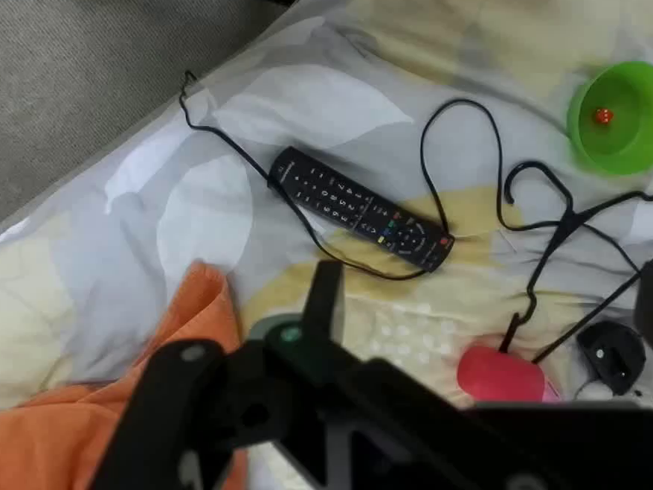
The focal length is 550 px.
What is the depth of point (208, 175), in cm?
55.2
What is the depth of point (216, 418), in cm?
10.7
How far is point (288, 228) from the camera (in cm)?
58.2
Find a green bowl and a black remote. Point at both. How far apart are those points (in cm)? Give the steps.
Green bowl: at (625, 117), depth ≈ 61.7 cm
Black remote: at (363, 211), depth ≈ 57.6 cm
Gap in the image plane ≈ 31.3 cm
Depth gap = 61.7 - 57.6 = 4.1 cm
Straight-line distance = sqrt(gap in the image plane^2 + depth gap^2) = sqrt(31.3^2 + 4.1^2) = 31.6 cm
